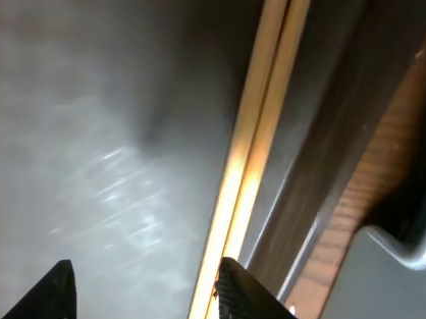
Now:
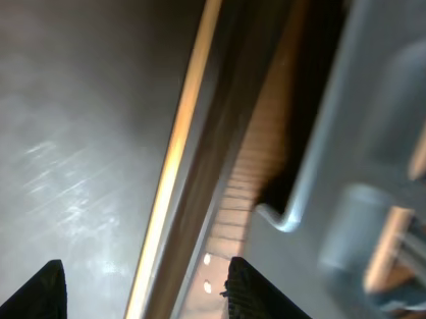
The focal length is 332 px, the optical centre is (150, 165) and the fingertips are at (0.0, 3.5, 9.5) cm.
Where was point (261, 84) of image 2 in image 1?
[396, 86]
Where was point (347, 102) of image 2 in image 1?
out of view
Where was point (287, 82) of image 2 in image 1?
[425, 76]
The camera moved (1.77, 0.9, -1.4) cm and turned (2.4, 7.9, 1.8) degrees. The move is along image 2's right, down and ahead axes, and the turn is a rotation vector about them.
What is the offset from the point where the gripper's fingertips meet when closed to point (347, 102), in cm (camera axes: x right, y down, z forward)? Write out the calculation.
Match in image 1: out of view, so can't triangulate
Depth: about 10.5 cm
Right of the camera = (x - centre x) * depth / focal length = (347 - 150) * 10.5 / 332 = 6.2 cm
Down from the camera = (y - centre y) * depth / focal length = (102 - 165) * 10.5 / 332 = -2.0 cm
From the fingertips = (right, down, depth) - fingertips = (6.2, -2.0, 10.5) - (0.0, 3.5, 9.5) = (6.2, -5.5, 1.0) cm
Between the fingers? no
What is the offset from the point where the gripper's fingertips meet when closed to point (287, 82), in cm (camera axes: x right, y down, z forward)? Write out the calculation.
Match in image 1: (425, 76)
Lens distortion: small
Corrected for the turn = (425, 76) rotated by (-2.4, -7.9, -1.8) degrees = (351, 91)
Disparity in x = 351 - 287 = 64 px
Pixels from centre = 351 - 150 = 201 px
Depth = (focal length * move right - pixels from centre * move ahead) / disparity = (332 * 1.77 - 201 * (-1.4)) / 64 = (587.64 - (-281.4)) / 64 = 869.04 / 64 = 13.6 cm
Right of the camera = (x - centre x) * depth / focal length = (287 - 150) * 13.6 / 332 = 5.6 cm
Down from the camera = (y - centre y) * depth / focal length = (82 - 165) * 13.6 / 332 = -3.4 cm
From the fingertips = (right, down, depth) - fingertips = (5.6, -3.4, 13.6) - (0.0, 3.5, 9.5) = (5.6, -6.9, 4.1) cm
Between the fingers? no
